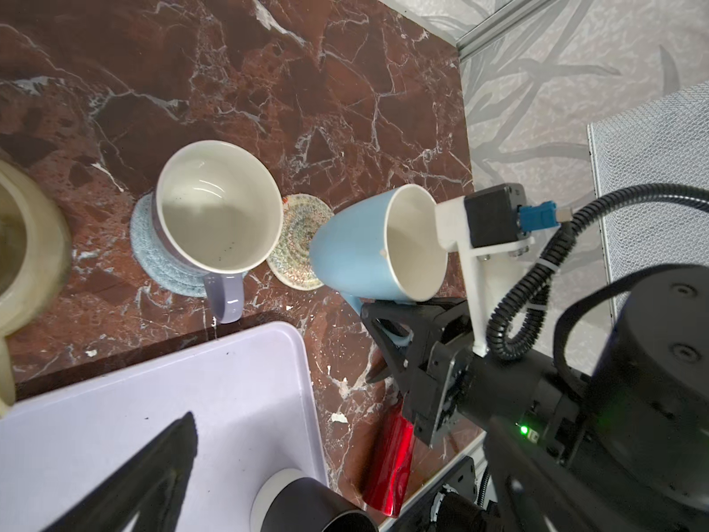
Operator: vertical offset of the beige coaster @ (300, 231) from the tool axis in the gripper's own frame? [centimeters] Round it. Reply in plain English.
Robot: The gripper's vertical error to the beige coaster @ (300, 231), expressed in its own frame, is 4 centimetres down.
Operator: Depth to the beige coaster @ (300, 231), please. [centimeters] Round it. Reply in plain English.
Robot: The camera is 35 centimetres from the beige coaster.
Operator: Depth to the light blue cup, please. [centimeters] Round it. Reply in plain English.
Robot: The camera is 23 centimetres from the light blue cup.
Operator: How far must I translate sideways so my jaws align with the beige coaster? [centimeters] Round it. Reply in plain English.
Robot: Close to 4 centimetres to the left.
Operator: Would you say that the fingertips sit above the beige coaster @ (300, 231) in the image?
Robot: No.
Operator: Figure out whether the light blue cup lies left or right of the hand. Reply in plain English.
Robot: Should be right.
